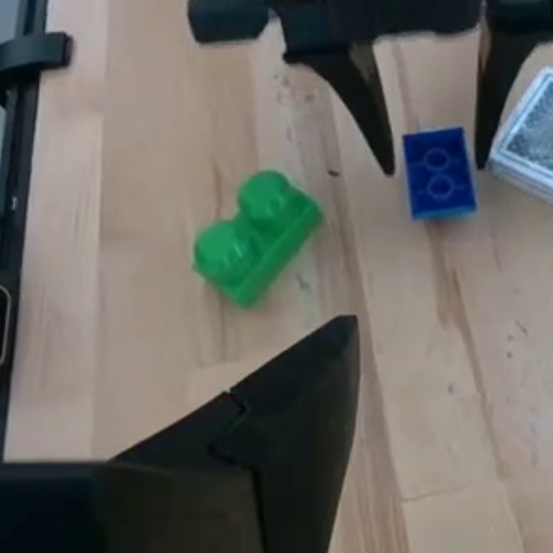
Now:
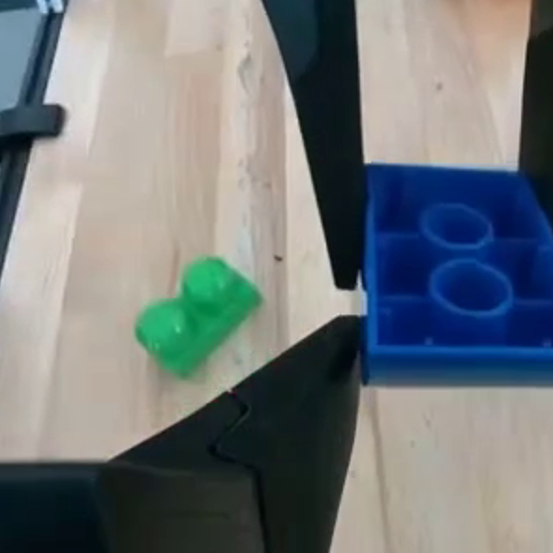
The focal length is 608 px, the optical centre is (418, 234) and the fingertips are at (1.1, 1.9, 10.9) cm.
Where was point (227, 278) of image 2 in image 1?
[287, 194]
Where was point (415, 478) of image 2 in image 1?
[518, 388]
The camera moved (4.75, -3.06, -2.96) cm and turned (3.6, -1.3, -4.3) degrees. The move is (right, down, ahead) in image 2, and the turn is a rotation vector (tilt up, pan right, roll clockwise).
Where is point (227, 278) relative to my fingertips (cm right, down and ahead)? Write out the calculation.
Same point in image 1: (287, 194)
Lens distortion: small
Corrected for the turn = (287, 194) rotated by (-3.6, 1.3, 4.3) degrees = (304, 223)
Disparity in x = 304 − 227 = 77 px
Pixels from centre = 304 − 418 = -114 px
Depth = (focal length × move right − pixels from centre × move ahead) / disparity = (608 × 4.75 − (-114) × (-2.96)) / 77 = (2888 − 337.44) / 77 = 2550.56 / 77 = 33.1 cm
Right of the camera = (x − centre x) × depth / focal length = (227 − 418) × 33.1 / 608 = -10.4 cm
Down from the camera = (y − centre y) × depth / focal length = (278 − 234) × 33.1 / 608 = 2.4 cm
Offset = (right, down, depth) − fingertips = (-10.4, 2.4, 33.1) − (1.1, 1.9, 10.9) = (-11.5, 0.5, 22.2) cm
Between the fingers? no
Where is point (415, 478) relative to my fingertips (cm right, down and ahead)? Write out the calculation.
Same point in image 1: (518, 388)
Lens distortion: small
Corrected for the turn = (518, 388) rotated by (-3.6, 1.3, 4.3) degrees = (521, 438)
Disparity in x = 521 − 415 = 106 px
Pixels from centre = 521 − 418 = 103 px
Depth = (focal length × move right − pixels from centre × move ahead) / disparity = (608 × 4.75 − 103 × (-2.96)) / 106 = (2888 − (-304.88)) / 106 = 3192.88 / 106 = 30.1 cm
Right of the camera = (x − centre x) × depth / focal length = (415 − 418) × 30.1 / 608 = -0.1 cm
Down from the camera = (y − centre y) × depth / focal length = (478 − 234) × 30.1 / 608 = 12.1 cm
Offset = (right, down, depth) − fingertips = (-0.1, 12.1, 30.1) − (1.1, 1.9, 10.9) = (-1.2, 10.2, 19.2) cm
Between the fingers? no
